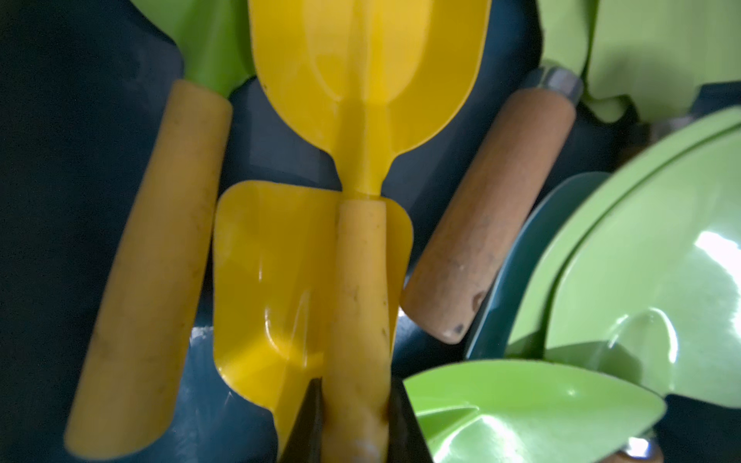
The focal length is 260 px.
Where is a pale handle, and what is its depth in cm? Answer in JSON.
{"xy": [356, 381], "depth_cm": 7.2}
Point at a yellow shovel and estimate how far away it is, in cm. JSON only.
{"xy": [366, 70], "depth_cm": 8.5}
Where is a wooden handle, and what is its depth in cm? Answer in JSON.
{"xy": [122, 412], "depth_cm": 7.2}
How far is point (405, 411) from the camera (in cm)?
7.3
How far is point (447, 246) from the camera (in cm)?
8.6
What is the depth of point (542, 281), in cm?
9.0
